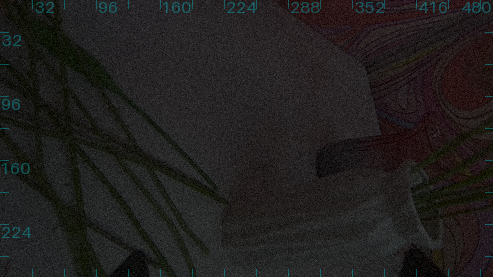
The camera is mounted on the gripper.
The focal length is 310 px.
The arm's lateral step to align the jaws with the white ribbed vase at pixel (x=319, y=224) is 4.5 centimetres to the right.
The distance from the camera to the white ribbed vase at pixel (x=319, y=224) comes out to 29.8 centimetres.
